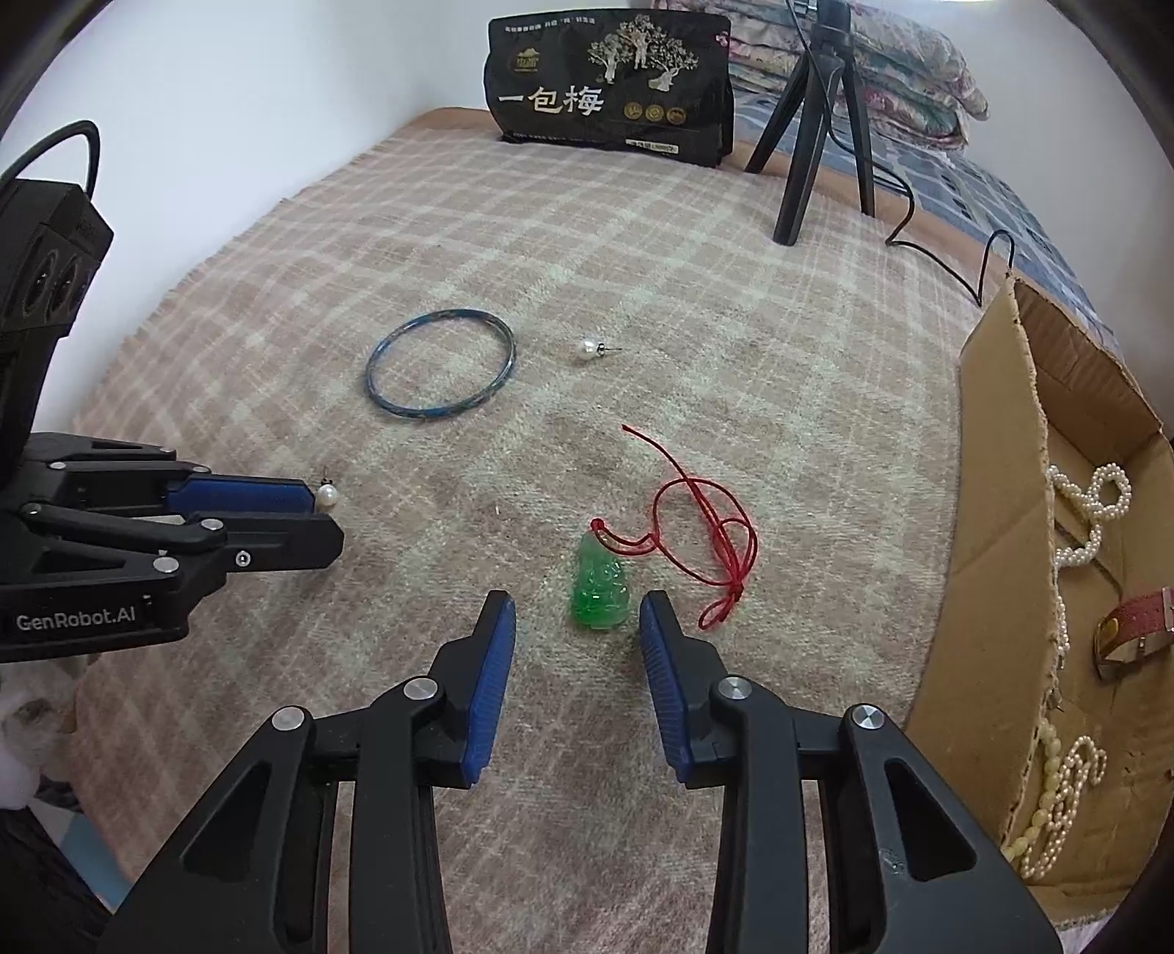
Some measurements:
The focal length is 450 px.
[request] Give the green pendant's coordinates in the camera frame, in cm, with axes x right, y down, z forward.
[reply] (0.7, 2.9, 13.0)
